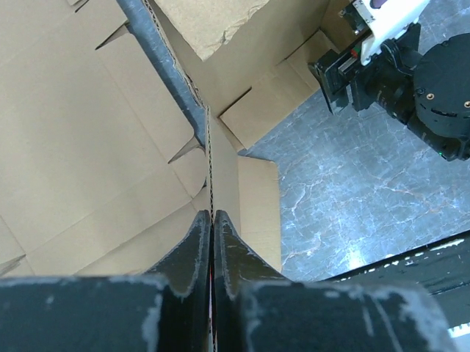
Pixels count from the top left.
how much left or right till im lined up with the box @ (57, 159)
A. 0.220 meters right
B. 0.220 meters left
B.
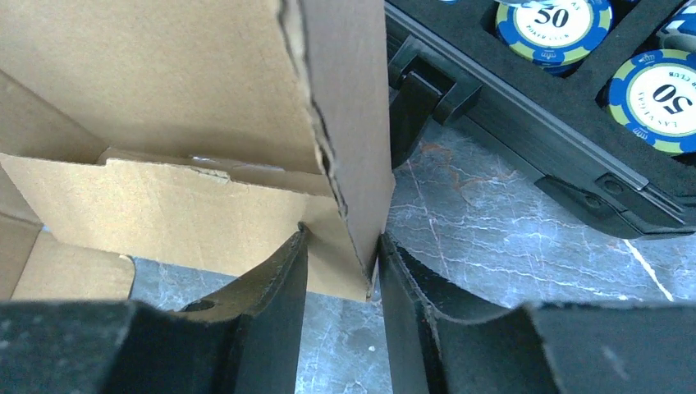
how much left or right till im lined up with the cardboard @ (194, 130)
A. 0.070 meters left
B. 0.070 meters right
A.
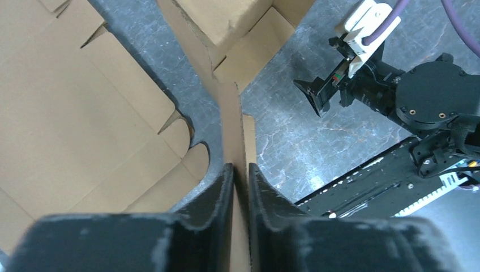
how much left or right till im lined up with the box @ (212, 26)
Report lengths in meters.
0.016 meters left.
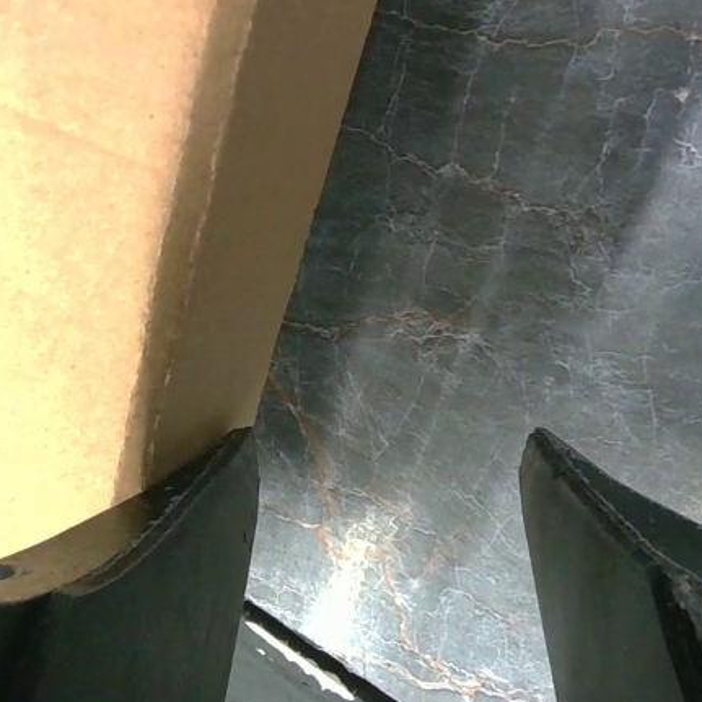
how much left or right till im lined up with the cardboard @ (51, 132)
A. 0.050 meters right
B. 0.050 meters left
B.
